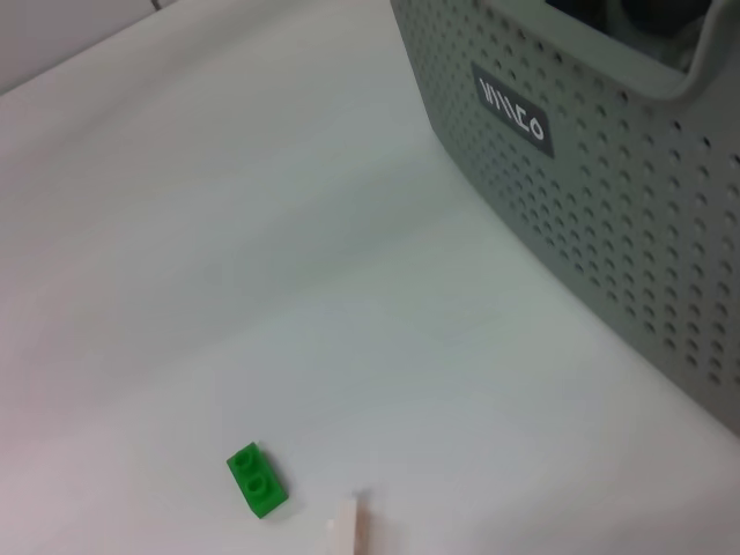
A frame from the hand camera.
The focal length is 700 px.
[request] The spot at pixel (x=81, y=171) from the spot at pixel (x=63, y=224), distance? (Unit: meters)
[reply] Roughly 0.060 meters.
[request] What's the difference between how far the spot at pixel (x=36, y=137) is and how far the spot at pixel (x=374, y=54) is from the camera? (Unit: meters)
[reply] Looks like 0.090 meters.
[request] Please report the distance between the lens and the spot at pixel (x=81, y=171). (Unit: meters)
[reply] It's about 0.561 meters away.
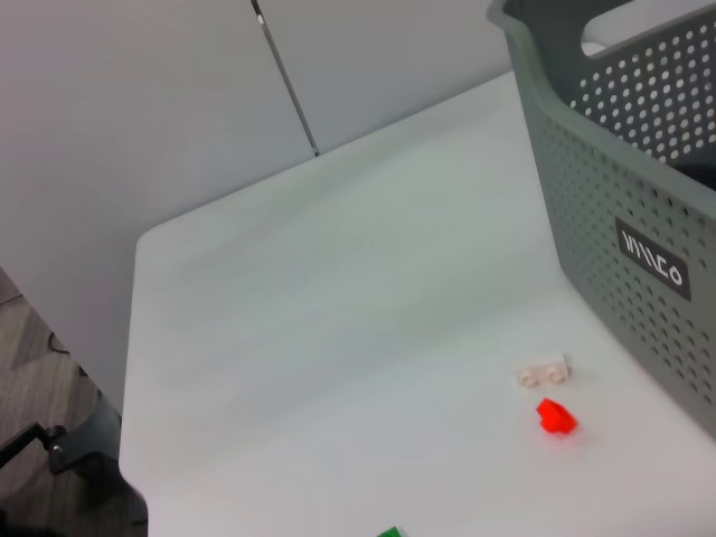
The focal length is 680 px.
[request] The spot at pixel (x=86, y=502) from the spot at pixel (x=38, y=52), distance? (Unit: meters)
[reply] Roughly 1.282 meters.
[request] What's the difference between how far the spot at pixel (x=86, y=502) is and how far the spot at pixel (x=697, y=50) is from the camera? (Unit: meters)
[reply] Looks like 1.170 meters.
[request] Please report the distance between the lens and the spot at pixel (x=696, y=416). (Unit: meters)
[reply] It's about 0.353 meters away.
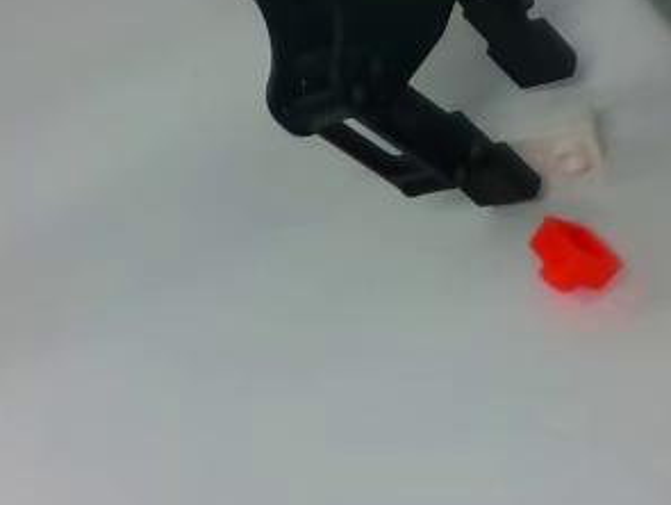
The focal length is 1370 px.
[request] The spot at pixel (x=335, y=410) from the spot at pixel (x=176, y=19), distance? (Unit: meters)
[reply] Roughly 0.188 meters.
[request] Please report the distance between the lens and the spot at pixel (x=585, y=499). (Unit: meters)
[reply] It's about 0.313 meters away.
